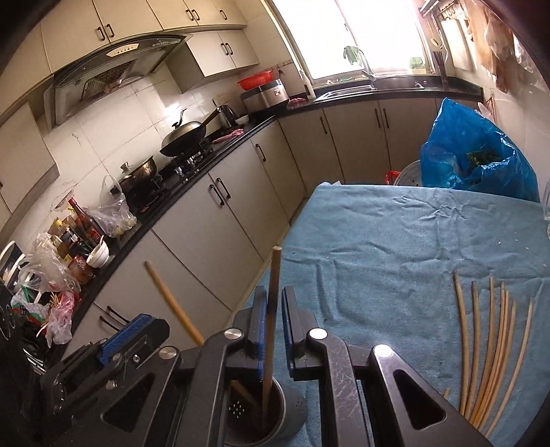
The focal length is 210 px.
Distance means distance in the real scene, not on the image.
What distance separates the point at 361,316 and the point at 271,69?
6.791 feet

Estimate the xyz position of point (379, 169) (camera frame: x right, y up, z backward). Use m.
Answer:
(0.749, 0.470, -1.274)

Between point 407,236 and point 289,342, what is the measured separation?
32.1cm

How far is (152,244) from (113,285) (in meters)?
0.24

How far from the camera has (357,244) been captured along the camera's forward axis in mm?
338

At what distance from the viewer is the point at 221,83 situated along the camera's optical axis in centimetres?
152.0

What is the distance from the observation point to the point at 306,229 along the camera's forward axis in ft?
1.36

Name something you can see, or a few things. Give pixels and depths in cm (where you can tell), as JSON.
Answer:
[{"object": "cup", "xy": [272, 409]}, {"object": "chopstick", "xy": [272, 309], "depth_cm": 11.3}]

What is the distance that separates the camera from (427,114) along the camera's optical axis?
0.81m

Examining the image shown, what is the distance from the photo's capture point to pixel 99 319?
0.56 meters

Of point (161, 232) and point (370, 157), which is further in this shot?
point (370, 157)

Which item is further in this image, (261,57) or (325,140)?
(261,57)

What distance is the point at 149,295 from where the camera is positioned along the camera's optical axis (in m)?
0.76

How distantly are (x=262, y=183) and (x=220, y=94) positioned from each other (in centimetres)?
106.0

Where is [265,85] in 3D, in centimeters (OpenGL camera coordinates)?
(-4.1, 104.2, -117.8)

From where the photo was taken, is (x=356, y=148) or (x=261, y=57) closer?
(x=356, y=148)

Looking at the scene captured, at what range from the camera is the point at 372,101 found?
0.95 metres

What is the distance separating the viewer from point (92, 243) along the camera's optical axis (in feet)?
2.27
